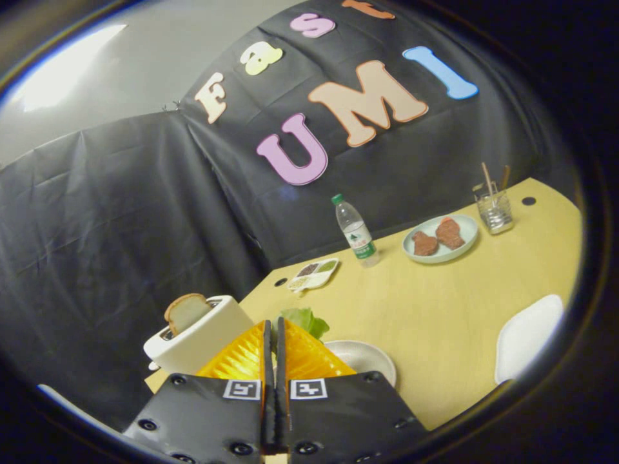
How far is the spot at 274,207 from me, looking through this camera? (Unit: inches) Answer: 40.7 inches or so.
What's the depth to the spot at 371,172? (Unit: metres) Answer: I'd estimate 0.769 metres.
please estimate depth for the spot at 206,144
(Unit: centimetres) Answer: The depth is 102.0 centimetres.
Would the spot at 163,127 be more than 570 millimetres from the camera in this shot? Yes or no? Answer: yes
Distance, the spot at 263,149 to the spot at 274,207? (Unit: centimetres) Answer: My estimate is 33.1 centimetres.
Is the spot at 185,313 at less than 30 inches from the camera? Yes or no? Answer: yes
